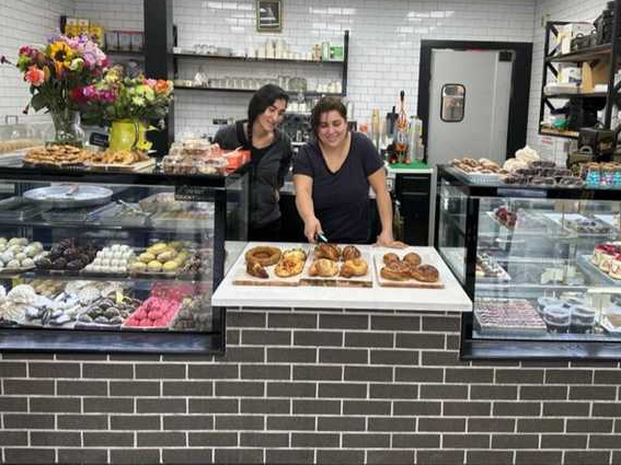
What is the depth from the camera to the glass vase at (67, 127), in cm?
281.8
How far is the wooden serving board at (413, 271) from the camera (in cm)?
275.4
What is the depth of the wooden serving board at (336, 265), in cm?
255.1
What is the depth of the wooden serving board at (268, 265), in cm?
255.1
